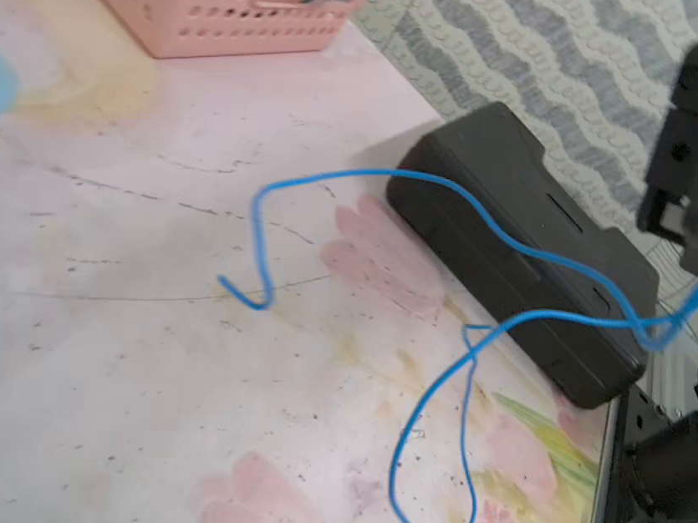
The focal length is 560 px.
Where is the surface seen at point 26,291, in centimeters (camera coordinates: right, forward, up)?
(-12.9, 25.4, -1.3)

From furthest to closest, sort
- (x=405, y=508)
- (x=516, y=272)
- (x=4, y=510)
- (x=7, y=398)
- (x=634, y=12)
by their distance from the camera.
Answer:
(x=634, y=12) > (x=516, y=272) > (x=405, y=508) > (x=7, y=398) > (x=4, y=510)

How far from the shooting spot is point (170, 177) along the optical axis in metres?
0.337

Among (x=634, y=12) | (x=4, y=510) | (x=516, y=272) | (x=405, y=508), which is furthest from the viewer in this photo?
(x=634, y=12)

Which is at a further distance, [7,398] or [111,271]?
[111,271]

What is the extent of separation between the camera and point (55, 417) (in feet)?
0.743

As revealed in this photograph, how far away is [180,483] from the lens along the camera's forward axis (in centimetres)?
23.2

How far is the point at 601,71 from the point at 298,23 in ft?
1.079

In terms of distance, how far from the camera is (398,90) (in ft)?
1.894

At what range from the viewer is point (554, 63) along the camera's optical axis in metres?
0.604

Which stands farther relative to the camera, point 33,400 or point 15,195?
point 15,195

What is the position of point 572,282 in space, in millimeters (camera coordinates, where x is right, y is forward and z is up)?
(161, 384, -14)

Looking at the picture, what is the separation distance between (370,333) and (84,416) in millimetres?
158

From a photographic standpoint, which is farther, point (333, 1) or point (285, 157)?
point (333, 1)

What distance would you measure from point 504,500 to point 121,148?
0.280 metres

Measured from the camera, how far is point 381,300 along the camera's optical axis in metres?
0.364

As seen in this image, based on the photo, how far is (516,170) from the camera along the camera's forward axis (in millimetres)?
448

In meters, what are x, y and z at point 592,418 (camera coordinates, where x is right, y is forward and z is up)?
(0.189, 0.406, -0.114)

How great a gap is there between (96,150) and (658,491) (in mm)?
392

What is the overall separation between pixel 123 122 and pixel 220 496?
208 mm

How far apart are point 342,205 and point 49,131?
0.565ft

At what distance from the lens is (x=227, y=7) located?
0.395 m

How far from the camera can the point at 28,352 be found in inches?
9.37
